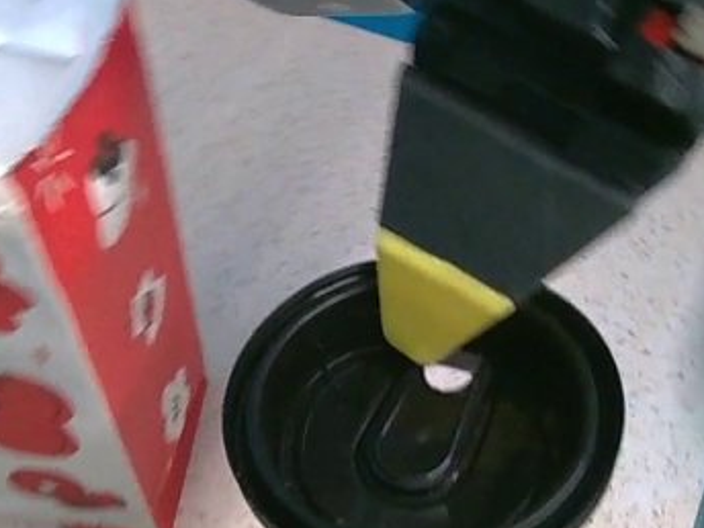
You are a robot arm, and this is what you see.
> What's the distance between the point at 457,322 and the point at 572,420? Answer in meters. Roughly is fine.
0.03 meters
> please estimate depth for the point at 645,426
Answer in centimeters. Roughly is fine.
45 centimeters
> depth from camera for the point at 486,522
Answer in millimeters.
178 millimeters
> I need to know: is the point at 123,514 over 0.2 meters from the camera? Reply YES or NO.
YES
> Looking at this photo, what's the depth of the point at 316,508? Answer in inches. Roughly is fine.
7 inches
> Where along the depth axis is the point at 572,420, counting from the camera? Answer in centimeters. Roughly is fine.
18 centimeters
